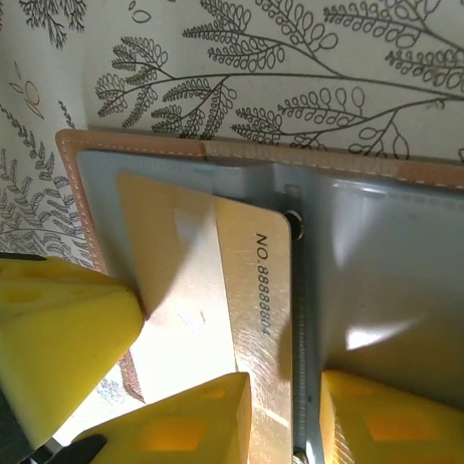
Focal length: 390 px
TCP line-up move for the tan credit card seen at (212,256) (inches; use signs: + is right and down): (-0.7, -1.2)
